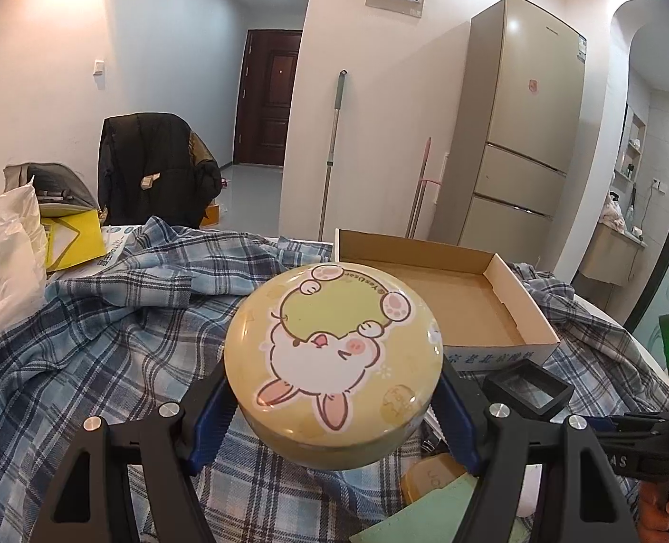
The nearer to the camera, of point (x=345, y=191) and point (x=265, y=92), is point (x=345, y=191).
Point (x=428, y=329) appears at a camera distance of 3.5 inches.
Of point (x=368, y=66) and point (x=345, y=251), the one with the larger depth is point (x=368, y=66).
Point (x=139, y=427) sits 2.4 inches from the camera.
